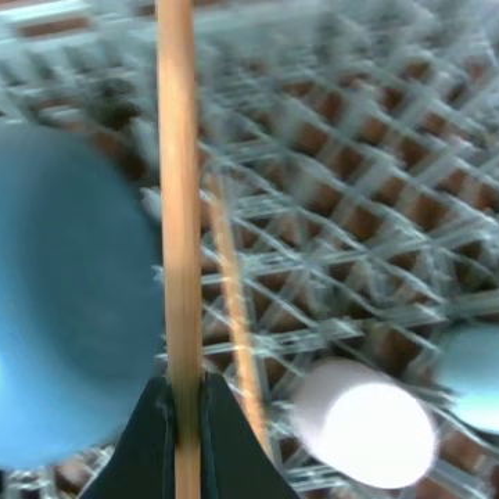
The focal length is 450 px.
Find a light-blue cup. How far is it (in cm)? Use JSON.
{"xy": [17, 290], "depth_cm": 19.7}
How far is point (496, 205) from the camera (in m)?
0.374
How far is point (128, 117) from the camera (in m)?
0.412
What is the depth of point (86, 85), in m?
0.415
